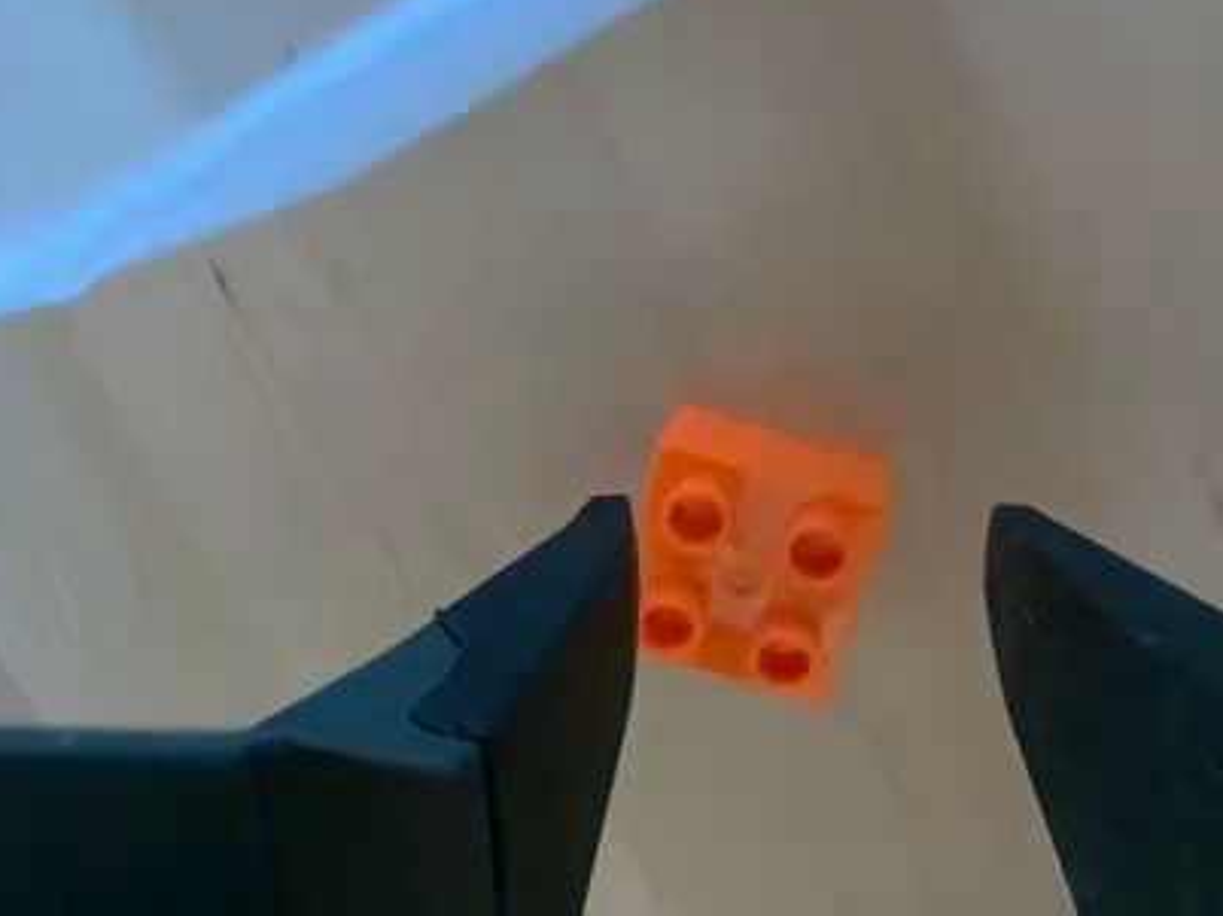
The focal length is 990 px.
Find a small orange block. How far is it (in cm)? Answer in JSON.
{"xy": [762, 552], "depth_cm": 13.0}
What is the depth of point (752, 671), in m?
0.130
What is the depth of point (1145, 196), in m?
0.132
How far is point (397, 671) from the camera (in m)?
0.067
